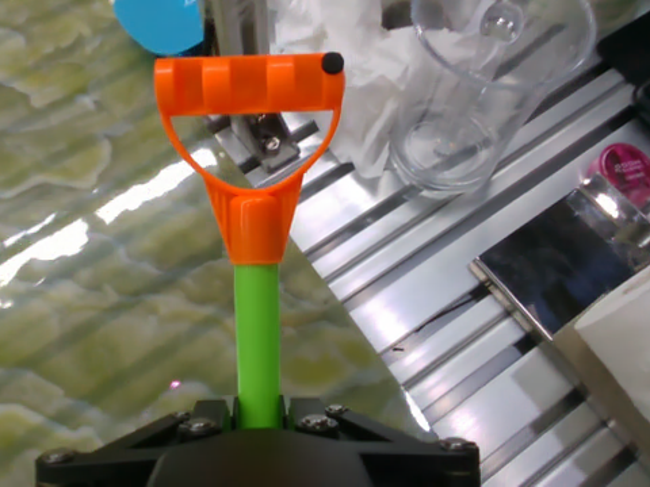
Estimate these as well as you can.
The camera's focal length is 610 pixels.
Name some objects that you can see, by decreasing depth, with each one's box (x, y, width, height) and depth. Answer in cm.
- white tissue: [269, 0, 167, 177]; 40.0 cm
- clear plastic cup: [390, 0, 206, 192]; 38.3 cm
- metal bracket: [199, 0, 100, 173]; 33.7 cm

